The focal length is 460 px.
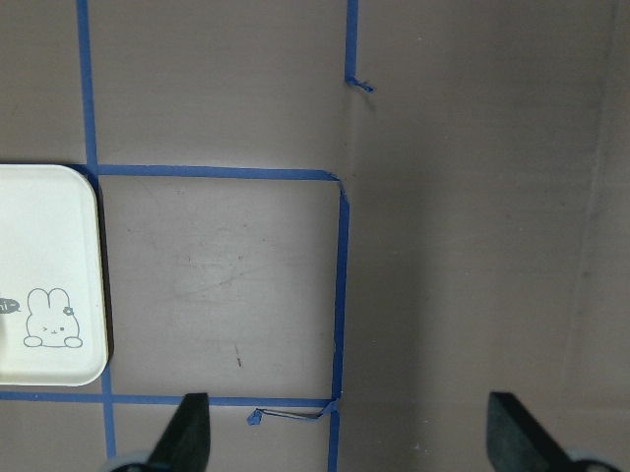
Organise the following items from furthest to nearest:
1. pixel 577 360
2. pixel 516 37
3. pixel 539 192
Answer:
pixel 577 360 → pixel 539 192 → pixel 516 37

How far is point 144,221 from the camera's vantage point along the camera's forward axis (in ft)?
1.457

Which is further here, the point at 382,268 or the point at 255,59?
the point at 382,268

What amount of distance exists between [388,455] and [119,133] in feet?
1.419

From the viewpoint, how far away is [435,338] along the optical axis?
471 mm

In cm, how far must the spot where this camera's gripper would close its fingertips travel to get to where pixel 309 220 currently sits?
29.5

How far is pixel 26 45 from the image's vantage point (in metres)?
0.411

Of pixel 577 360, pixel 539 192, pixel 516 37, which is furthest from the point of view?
pixel 577 360

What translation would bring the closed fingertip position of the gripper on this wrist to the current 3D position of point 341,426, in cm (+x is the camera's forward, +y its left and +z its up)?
(33.0, -1.3, -14.5)

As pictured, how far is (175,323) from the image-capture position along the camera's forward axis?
18.31 inches

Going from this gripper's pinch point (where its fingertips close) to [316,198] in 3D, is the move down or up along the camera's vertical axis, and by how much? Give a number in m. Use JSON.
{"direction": "up", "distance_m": 0.096}

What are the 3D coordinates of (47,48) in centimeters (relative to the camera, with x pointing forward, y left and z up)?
(41.2, 24.4, 17.2)

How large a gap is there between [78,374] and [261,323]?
199 millimetres

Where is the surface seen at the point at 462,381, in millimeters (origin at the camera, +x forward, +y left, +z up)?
(481, -152, -151)

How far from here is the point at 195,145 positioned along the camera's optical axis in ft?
1.412

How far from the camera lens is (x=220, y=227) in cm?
44.6

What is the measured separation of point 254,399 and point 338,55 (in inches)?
13.94

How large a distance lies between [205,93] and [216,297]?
7.76 inches

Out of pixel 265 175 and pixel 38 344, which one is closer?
pixel 265 175

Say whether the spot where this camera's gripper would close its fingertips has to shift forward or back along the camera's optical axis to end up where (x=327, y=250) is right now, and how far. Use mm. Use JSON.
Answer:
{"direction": "forward", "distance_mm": 291}

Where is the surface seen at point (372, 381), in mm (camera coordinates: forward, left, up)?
(480, -58, -151)

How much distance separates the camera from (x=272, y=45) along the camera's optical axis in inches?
16.26

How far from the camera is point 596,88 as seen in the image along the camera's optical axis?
42.3 centimetres

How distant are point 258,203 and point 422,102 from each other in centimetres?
18.1

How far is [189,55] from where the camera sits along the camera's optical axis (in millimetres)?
414

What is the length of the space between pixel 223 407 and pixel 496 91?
417 millimetres

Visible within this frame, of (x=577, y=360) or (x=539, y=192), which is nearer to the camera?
(x=539, y=192)
